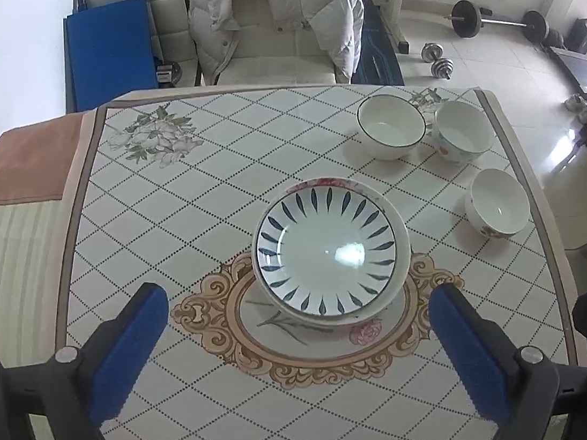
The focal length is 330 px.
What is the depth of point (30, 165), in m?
0.521
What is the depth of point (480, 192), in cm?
47.6
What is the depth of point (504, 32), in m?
2.101
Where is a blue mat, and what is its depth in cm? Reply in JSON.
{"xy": [106, 51], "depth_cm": 87.3}
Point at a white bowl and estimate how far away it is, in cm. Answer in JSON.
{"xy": [498, 201], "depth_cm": 47.3}
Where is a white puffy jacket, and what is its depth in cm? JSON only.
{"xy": [278, 7], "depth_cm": 95.0}
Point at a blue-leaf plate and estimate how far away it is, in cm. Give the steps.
Pixel: (328, 248)
Endpoints: (272, 204), (391, 301)
Span in the image = √((391 − 272)² + (301 − 204)²) = 154 px
Real span ≈ 19.8 cm
Distance from the camera = focal length × real span / span in the image = 330 × 19.8 / 154 = 42.4 cm
